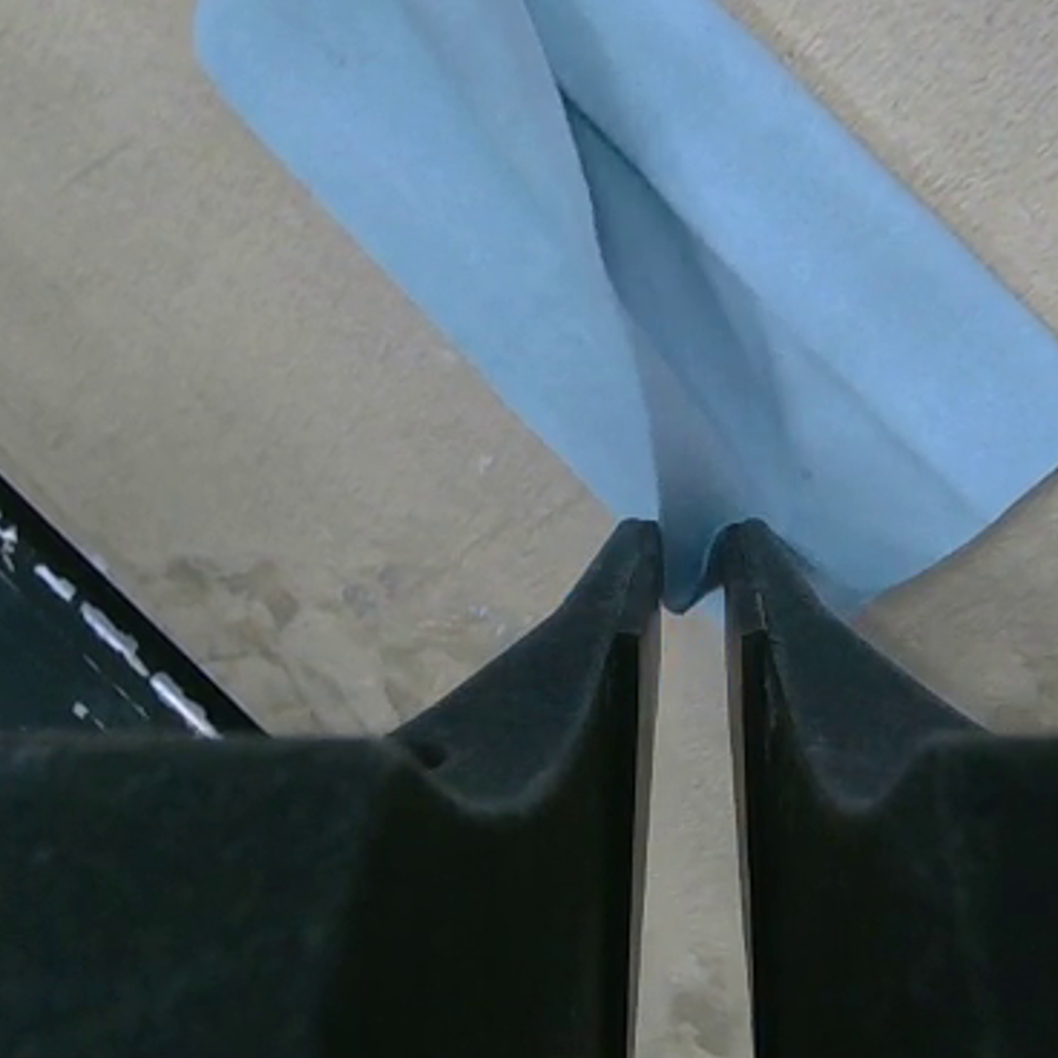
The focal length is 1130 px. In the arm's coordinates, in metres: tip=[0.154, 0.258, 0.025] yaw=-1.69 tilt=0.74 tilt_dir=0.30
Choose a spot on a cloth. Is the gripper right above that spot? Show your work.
Cloth: pixel (599, 208)
Spot straight below the gripper: (724, 515)
Gap right in the picture ≈ -0.018 m
Gap up in the picture ≈ 0.043 m
Picture right, in the arm's axes = (cos(yaw), sin(yaw)) = (cos(-1.69), sin(-1.69)) = (-0.119, -0.993)
Picture up, in the arm's axes = (-sin(yaw), cos(yaw)) = (0.993, -0.119)
Move = gap right · picture right + gap up · picture up = -0.018 · (-0.119, -0.993) + 0.043 · (0.993, -0.119) = (0.045, 0.013) m
Goal = tip + move = (0.154, 0.258) + (0.045, 0.013) = (0.199, 0.271) m
Distance to move = √(0.045² + 0.013²) = 0.047 m
Lined up (within 0.02 m)? 0.047 ≥ 0.02, so no
